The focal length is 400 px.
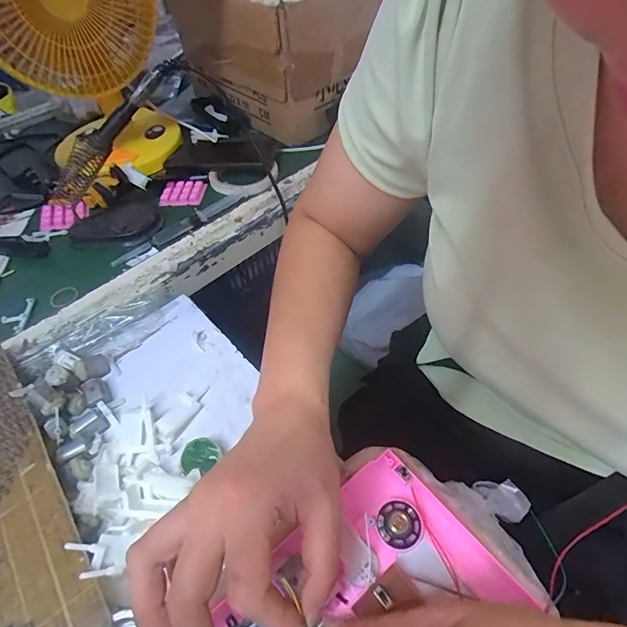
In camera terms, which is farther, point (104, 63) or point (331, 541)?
point (104, 63)

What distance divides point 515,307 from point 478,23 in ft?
0.499

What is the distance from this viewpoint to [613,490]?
308mm

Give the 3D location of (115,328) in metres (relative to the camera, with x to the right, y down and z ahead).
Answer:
(-0.206, 0.016, 0.418)

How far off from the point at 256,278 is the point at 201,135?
0.931 ft

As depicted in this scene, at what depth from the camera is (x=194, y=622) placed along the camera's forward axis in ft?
0.615

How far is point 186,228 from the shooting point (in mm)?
515

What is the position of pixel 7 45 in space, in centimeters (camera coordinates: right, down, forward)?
(-33.8, -29.6, 44.2)

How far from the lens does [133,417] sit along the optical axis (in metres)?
0.351

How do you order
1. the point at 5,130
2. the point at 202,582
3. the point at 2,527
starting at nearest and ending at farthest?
the point at 202,582
the point at 2,527
the point at 5,130

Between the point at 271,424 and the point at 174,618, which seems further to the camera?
the point at 271,424

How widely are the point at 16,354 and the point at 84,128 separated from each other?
0.456 meters

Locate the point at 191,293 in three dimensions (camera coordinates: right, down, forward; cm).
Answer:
(-15.1, -2.4, 49.6)

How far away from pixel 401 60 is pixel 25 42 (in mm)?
464

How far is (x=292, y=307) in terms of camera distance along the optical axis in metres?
0.328

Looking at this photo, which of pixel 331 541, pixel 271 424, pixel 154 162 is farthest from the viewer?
pixel 154 162

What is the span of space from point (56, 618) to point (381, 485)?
0.712 ft

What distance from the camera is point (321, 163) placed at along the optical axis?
1.217 ft

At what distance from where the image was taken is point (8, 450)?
0.317 meters

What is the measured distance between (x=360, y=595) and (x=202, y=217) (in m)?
0.441

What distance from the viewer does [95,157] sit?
45.4 centimetres

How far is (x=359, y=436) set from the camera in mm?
436

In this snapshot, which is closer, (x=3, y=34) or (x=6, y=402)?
(x=6, y=402)
